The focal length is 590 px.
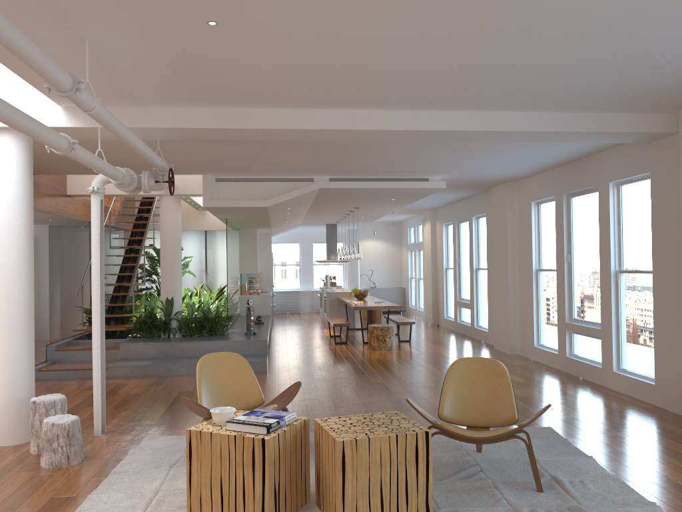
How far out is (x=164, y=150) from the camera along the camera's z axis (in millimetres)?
6343

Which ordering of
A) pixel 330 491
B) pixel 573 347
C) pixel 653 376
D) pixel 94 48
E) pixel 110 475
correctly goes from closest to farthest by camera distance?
pixel 330 491
pixel 94 48
pixel 110 475
pixel 653 376
pixel 573 347

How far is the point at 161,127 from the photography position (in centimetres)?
497

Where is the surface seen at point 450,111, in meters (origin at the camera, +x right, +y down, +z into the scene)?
(0.97, -1.28, 5.23)

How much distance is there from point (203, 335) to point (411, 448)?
6274 mm

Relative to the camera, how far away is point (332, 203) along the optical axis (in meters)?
10.3

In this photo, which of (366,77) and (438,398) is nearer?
(366,77)

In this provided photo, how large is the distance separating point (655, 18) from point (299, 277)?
15.4m

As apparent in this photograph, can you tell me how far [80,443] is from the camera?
4.44m

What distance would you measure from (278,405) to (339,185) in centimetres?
435

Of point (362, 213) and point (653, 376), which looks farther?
point (362, 213)

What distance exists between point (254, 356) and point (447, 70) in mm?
5522

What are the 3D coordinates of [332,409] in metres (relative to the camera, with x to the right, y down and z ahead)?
(-0.09, 1.54, 5.95)

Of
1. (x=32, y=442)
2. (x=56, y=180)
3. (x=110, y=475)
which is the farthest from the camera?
(x=56, y=180)

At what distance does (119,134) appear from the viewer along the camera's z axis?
13.4 feet

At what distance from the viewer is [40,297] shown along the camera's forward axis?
1200cm

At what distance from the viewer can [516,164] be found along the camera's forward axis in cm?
759

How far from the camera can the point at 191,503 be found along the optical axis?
339 cm

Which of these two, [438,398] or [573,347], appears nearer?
[438,398]

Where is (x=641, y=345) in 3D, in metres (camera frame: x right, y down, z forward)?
(3.18, 0.95, 6.24)

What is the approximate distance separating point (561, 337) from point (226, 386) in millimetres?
4935

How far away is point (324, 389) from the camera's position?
22.6ft

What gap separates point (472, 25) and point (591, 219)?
4565 mm
